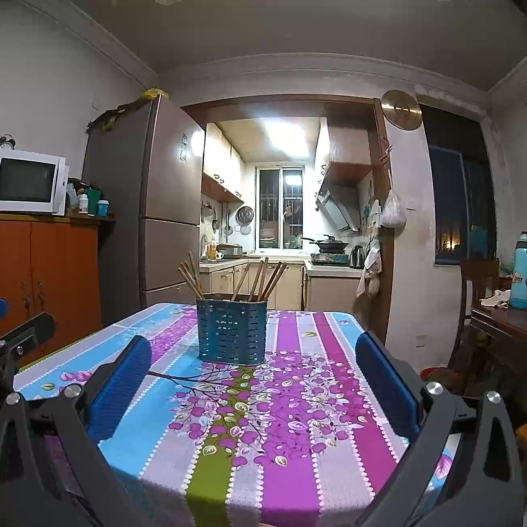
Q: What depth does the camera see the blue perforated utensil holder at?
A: 0.491 meters, roughly.
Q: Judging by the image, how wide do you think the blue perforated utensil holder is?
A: Approximately 0.142 meters.
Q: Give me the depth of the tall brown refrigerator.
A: 1.067 meters.
